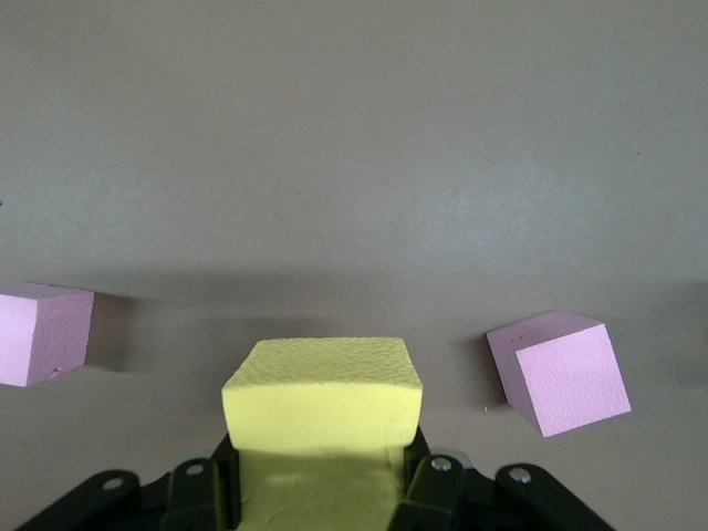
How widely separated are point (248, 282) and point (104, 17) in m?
0.235

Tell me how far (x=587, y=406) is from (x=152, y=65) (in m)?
0.399

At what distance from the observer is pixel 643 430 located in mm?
335

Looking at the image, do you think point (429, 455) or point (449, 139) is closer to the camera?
point (429, 455)

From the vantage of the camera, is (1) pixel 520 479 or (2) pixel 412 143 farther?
(2) pixel 412 143

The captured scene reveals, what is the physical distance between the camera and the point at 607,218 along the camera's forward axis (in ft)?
1.080

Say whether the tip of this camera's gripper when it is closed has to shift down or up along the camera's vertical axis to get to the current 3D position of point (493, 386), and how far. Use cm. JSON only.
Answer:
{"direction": "down", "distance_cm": 3.4}

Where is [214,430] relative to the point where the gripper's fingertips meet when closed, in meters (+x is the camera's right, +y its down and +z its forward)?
(-0.103, 0.071, 0.176)

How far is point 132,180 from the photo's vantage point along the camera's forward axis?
1.096ft

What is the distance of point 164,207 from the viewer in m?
0.334

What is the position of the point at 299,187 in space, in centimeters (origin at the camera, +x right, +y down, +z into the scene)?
(-4.4, -6.2, 33.2)

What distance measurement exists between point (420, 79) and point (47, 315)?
317mm

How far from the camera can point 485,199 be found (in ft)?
1.083

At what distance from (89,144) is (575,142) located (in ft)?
1.245

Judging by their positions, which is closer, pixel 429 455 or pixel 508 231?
pixel 429 455

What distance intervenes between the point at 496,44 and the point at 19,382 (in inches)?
16.34

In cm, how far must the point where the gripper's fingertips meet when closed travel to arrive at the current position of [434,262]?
19.4

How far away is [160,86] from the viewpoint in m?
0.331

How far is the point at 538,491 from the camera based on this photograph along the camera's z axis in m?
0.100

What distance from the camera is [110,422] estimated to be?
1.118 feet

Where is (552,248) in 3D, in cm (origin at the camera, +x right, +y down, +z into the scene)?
(15.2, -1.5, 33.1)

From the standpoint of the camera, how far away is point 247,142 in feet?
1.088

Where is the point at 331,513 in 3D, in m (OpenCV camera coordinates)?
(-0.007, 0.071, 0.123)

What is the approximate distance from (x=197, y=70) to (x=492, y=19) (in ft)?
0.758

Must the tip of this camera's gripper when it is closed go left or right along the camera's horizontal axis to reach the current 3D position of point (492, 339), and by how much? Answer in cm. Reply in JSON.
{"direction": "right", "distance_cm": 11.3}
